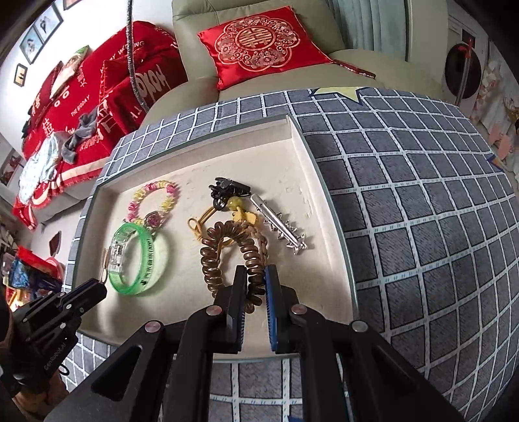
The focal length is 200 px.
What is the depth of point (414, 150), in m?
0.170
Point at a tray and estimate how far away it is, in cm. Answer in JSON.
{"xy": [265, 154], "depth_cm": 21.1}
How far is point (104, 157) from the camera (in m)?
0.744
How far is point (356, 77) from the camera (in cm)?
40.0
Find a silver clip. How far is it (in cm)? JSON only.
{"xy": [296, 242], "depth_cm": 15.4}
